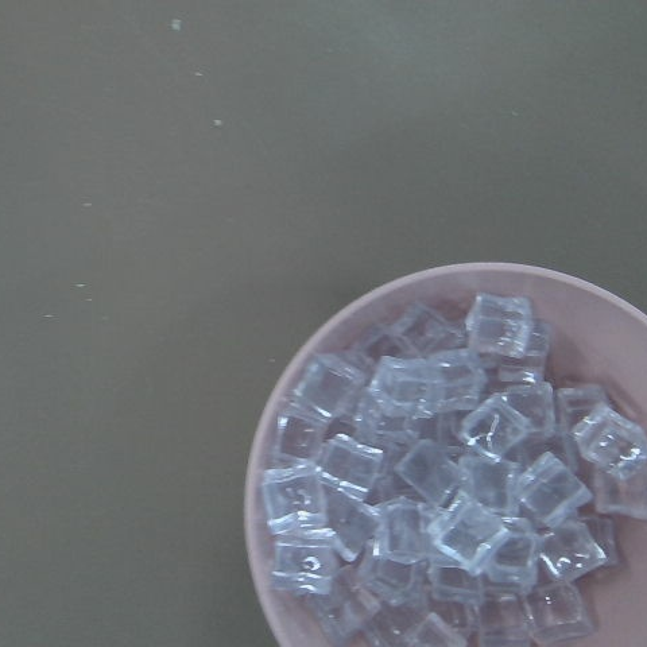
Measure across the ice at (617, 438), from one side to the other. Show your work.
Real span ≈ 2.6 cm
Opposite edges: (593, 463), (634, 422)
Apparent span = sqrt((634 - 593)^2 + (463 - 422)^2) = 58 px
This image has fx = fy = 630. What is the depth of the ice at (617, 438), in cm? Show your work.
Depth = focal length * real span / apparent span = 630 * 2.6 / 58 = 28.2 cm
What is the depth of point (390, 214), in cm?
36.4
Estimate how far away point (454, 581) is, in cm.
27.7
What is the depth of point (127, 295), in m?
0.362
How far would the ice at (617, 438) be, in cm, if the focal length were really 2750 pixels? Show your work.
Depth = focal length * real span / apparent span = 2750 * 2.6 / 58 = 123.3 cm
